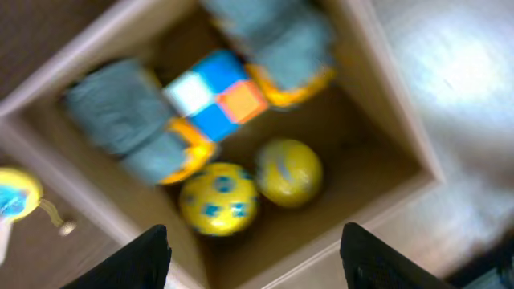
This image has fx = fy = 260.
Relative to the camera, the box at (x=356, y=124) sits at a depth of 9.9in.
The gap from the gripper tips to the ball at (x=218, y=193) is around 4.6in.
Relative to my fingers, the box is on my right.
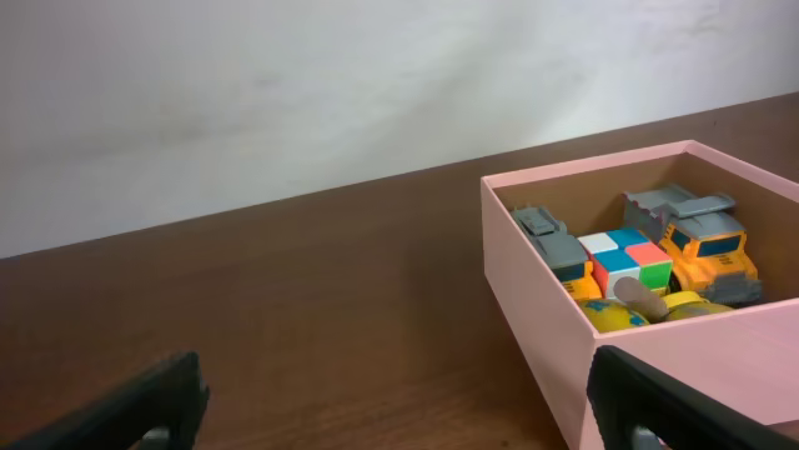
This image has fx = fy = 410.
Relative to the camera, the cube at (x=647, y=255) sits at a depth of 12.0in.
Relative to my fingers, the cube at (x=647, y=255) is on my right.
